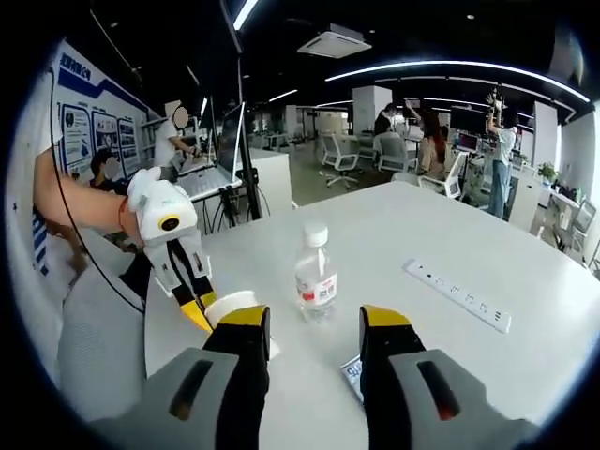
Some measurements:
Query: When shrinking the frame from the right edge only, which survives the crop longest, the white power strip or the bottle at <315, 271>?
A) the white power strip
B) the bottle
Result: B)
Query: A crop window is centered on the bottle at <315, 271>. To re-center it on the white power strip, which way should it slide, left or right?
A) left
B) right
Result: B)
